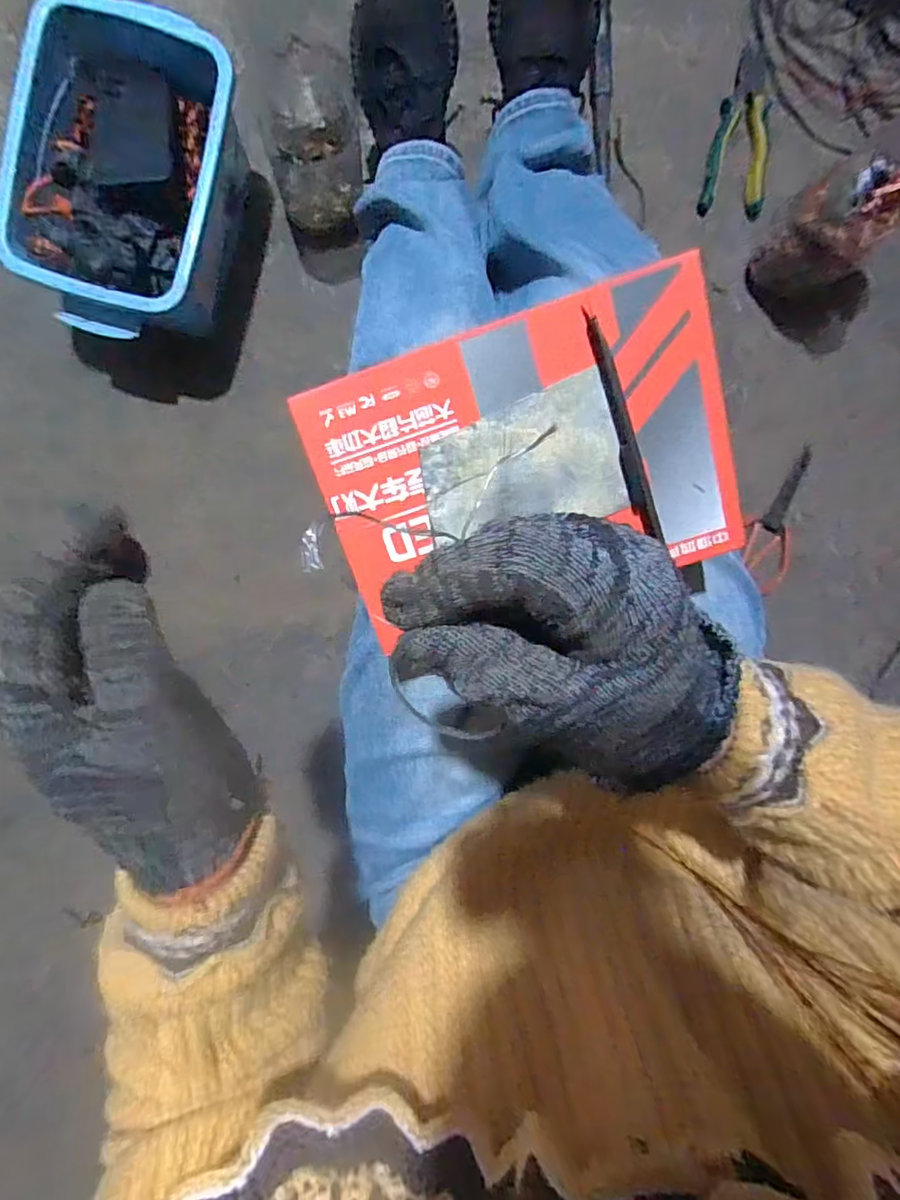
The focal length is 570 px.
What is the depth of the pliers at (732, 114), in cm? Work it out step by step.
Opposite edges: (745, 43), (706, 214)
True span across the line of sight ≈ 20.9 cm
Apparent span = √((745 - 706)² + (214 - 43)²) = 175 px
Distance = focal length · true span / apparent span = 570 · 20.9 / 175 = 68.1 cm
